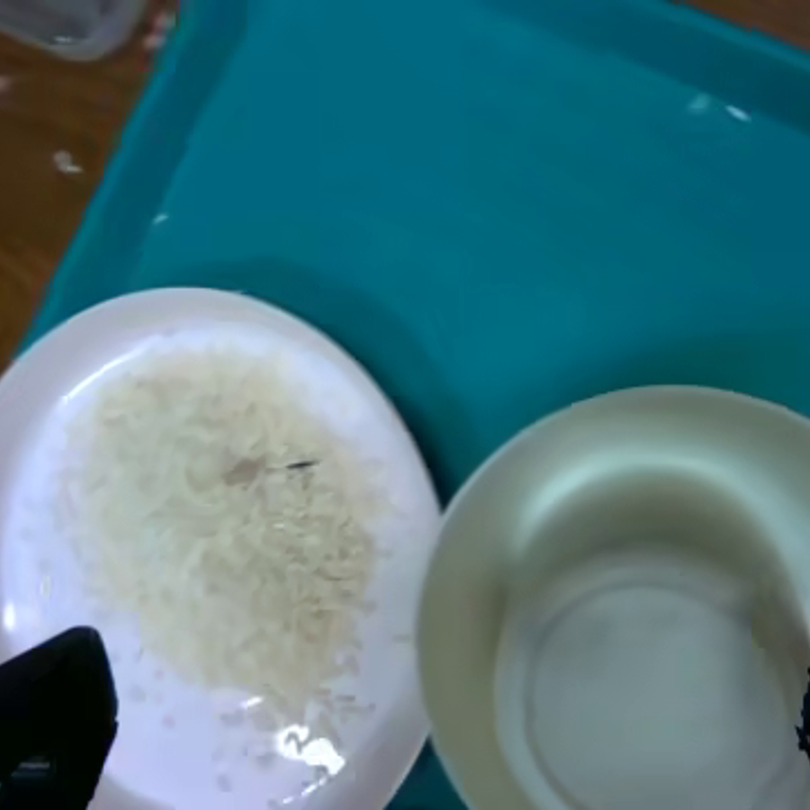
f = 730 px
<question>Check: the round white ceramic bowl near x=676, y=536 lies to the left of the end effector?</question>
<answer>No.</answer>
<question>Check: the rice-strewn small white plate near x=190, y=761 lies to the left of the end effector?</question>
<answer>Yes.</answer>
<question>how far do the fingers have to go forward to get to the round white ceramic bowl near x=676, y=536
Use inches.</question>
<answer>2.8</answer>
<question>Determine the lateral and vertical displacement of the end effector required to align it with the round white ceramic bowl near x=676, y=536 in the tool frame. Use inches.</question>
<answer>2.0 to the right, 1.1 down</answer>
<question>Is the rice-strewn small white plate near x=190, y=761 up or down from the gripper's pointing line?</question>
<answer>down</answer>
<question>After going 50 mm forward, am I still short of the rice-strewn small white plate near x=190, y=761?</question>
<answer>Yes.</answer>
